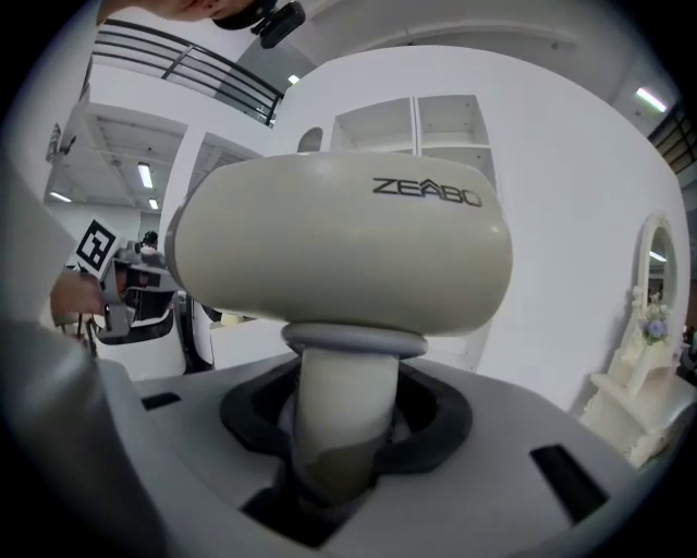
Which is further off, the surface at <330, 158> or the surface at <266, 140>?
The surface at <266, 140> sits farther back.
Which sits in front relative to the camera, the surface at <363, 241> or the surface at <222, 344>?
Closer: the surface at <363, 241>
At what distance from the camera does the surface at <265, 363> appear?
It's about 7.6 centimeters away.
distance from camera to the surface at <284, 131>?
146.3 centimeters from the camera.
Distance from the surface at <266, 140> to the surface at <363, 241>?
263.3 centimeters or so.
